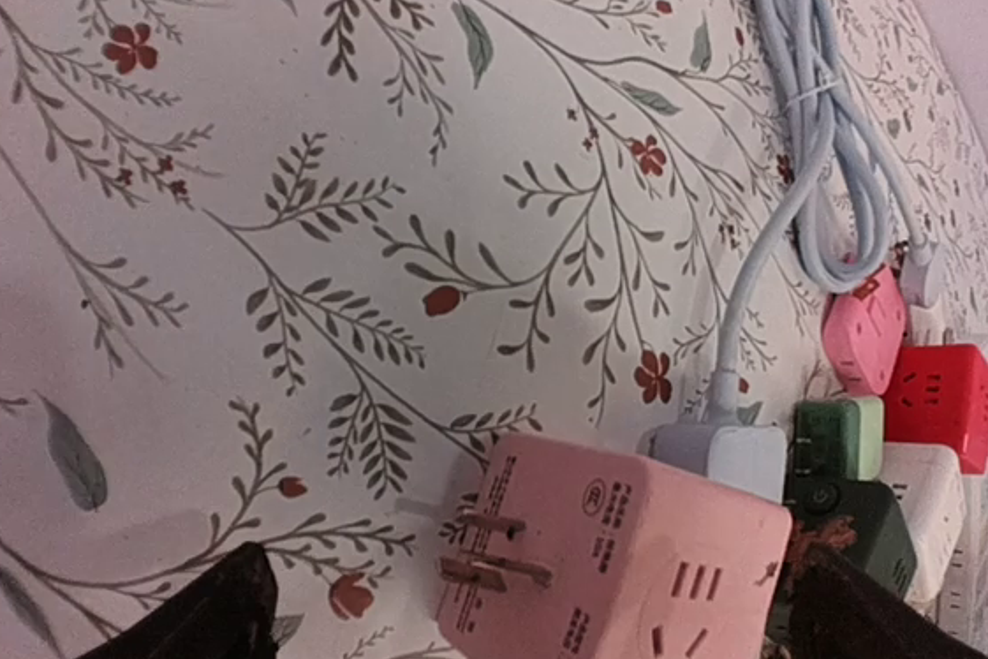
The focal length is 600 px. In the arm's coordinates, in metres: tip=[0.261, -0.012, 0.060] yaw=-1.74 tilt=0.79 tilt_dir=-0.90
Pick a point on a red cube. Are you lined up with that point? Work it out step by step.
Red cube: pixel (943, 388)
Where the gripper would land if it went straight down: (401, 512)
Offset right in the picture ≈ 0.259 m
Offset up in the picture ≈ 0.018 m
Picture right, in the arm's axes = (cos(yaw), sin(yaw)) = (cos(-1.74), sin(-1.74)) = (-0.168, -0.986)
Picture up, in the arm's axes = (-sin(yaw), cos(yaw)) = (0.986, -0.168)
Move = offset right · picture right + offset up · picture up = 0.259 · (-0.168, -0.986) + 0.018 · (0.986, -0.168) = (-0.026, -0.258) m
Goal = tip + move = (0.261, -0.012) + (-0.026, -0.258) = (0.235, -0.270) m
Length of the move = √((-0.026)² + (-0.258)²) = 0.259 m
Lined up (within 0.02 m)? 0.259 ≥ 0.02, so no
